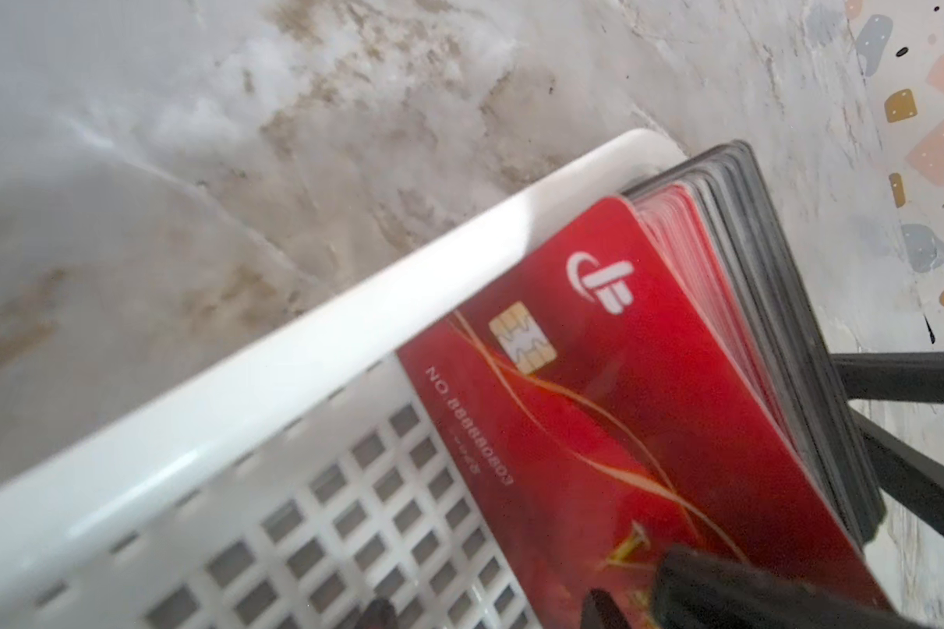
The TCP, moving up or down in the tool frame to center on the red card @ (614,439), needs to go 4 centimeters up.
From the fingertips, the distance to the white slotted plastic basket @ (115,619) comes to 6 centimeters.
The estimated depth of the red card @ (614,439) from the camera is 8 centimeters.
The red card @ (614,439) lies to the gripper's right.
